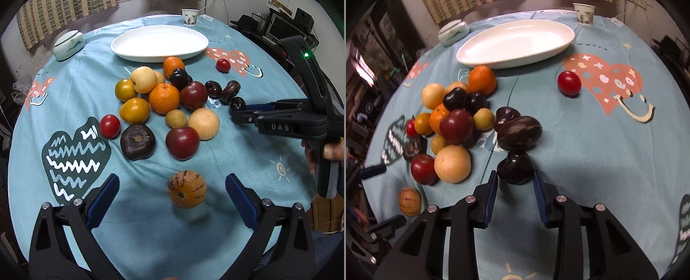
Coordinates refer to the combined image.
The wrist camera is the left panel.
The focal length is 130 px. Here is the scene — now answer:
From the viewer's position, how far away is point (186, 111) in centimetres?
19.9

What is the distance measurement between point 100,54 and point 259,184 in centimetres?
46.3

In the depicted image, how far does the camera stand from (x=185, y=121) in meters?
0.175

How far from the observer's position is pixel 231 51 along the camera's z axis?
0.311m

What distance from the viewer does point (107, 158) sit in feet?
0.523

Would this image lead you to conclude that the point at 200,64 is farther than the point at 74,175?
Yes

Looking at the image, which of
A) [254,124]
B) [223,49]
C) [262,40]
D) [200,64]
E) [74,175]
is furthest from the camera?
[262,40]

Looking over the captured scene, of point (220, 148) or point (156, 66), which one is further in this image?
point (156, 66)

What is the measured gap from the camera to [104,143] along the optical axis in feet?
0.550

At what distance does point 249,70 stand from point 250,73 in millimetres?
12

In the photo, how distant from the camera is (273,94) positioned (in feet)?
0.786

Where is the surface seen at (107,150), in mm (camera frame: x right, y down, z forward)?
(-88, 18, 165)

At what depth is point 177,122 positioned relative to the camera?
0.561 ft

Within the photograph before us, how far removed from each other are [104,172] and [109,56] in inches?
11.61

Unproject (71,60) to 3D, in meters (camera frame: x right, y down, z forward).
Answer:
(-0.340, -0.258, 0.289)

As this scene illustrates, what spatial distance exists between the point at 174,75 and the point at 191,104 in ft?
0.162

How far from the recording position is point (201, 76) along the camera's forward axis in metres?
0.241
